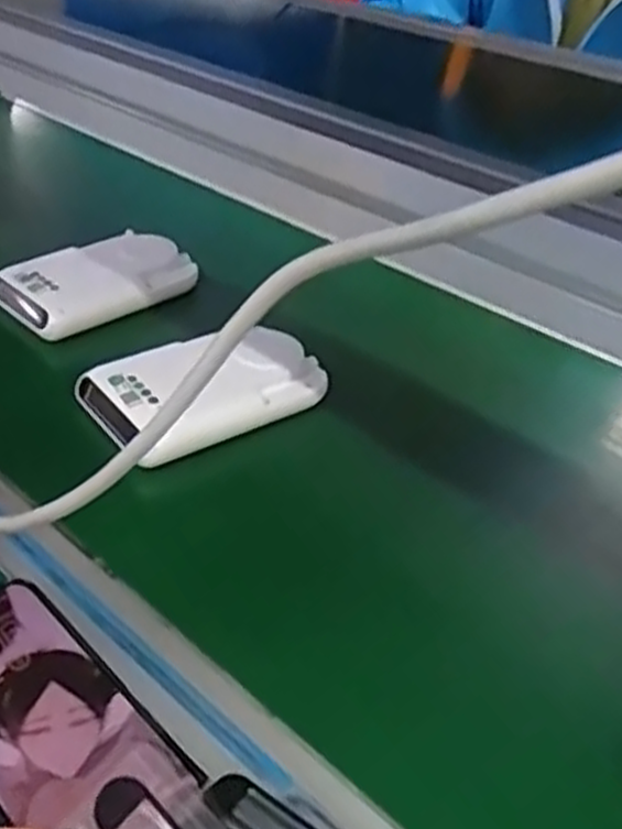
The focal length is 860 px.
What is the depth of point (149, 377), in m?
0.547
